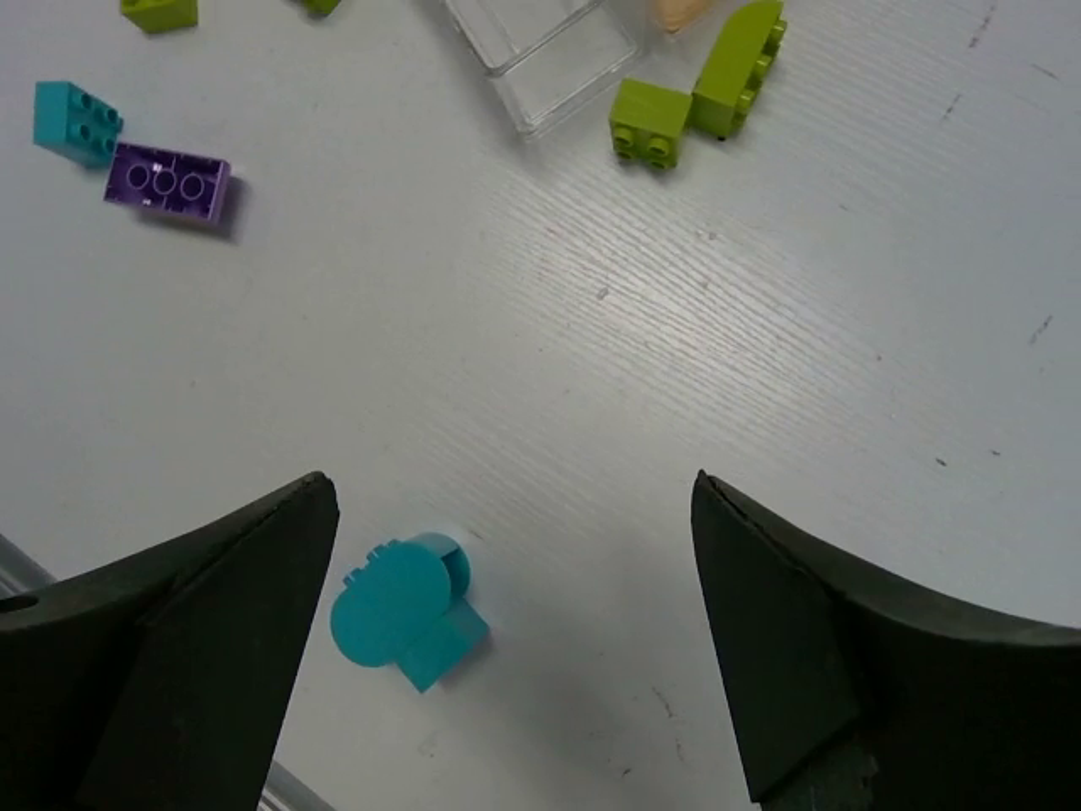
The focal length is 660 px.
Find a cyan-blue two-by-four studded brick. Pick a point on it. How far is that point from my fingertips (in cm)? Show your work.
Where the fingertips would meet: at (512, 489), depth: about 14.9 cm
Cyan-blue two-by-four studded brick: at (76, 125), depth: about 33.3 cm
Ahead = object depth - fingertip depth = 33.3 - 14.9 = 18.4 cm
Right of the fingertips: about -23.0 cm
Down from the fingertips: about -16.4 cm
Distance = sqrt(ahead^2 + right^2 + down^2) = sqrt(18.4^2 + (-23.0)^2 + (-16.4)^2) = 33.7 cm
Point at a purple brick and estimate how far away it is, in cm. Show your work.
Location: (159, 181)
Edges: (160, 214), (174, 153)
Apparent size = sqrt((174 - 160)^2 + (214 - 153)^2) = 63 px
Actual size: about 3.2 cm
Depth = focal length * actual size / apparent size = 660 * 3.2 / 63 = 33.5 cm
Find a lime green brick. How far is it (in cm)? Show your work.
Location: (745, 51)
Edges: (712, 53), (764, 77)
Apparent size = sqrt((764 - 712)^2 + (77 - 53)^2) = 57 px
Actual size: about 2.5 cm
Depth = focal length * actual size / apparent size = 660 * 2.5 / 57 = 28.9 cm
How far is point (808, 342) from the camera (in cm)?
29.4
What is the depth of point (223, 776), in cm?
9.8
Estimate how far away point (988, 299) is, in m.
0.282
